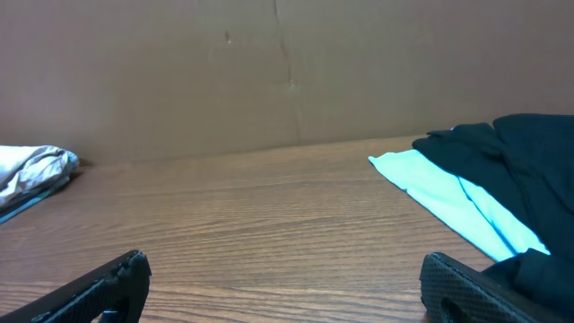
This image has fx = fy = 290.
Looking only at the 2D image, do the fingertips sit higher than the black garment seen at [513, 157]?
no
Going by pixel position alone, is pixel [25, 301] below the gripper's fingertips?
yes
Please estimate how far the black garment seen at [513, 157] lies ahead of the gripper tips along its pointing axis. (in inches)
11.6
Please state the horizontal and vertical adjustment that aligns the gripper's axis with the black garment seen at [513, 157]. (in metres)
right: 0.314; down: 0.090
